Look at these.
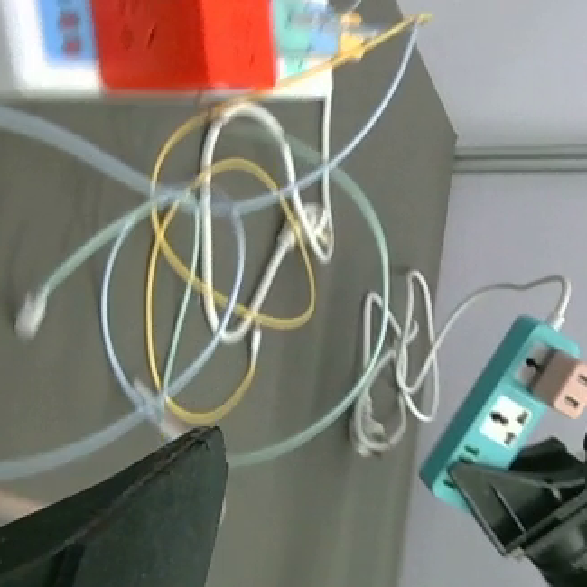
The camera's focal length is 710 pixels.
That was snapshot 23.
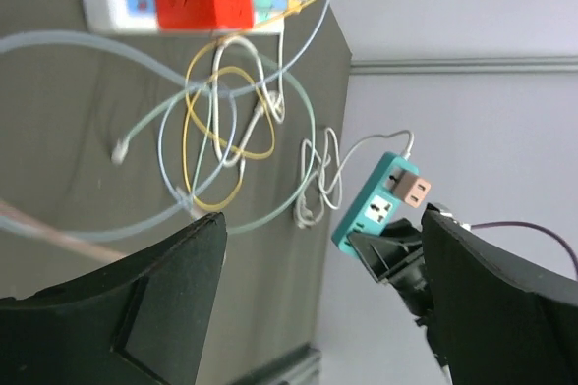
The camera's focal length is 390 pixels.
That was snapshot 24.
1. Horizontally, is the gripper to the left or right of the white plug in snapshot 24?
Right.
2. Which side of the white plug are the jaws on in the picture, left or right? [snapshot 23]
Right.
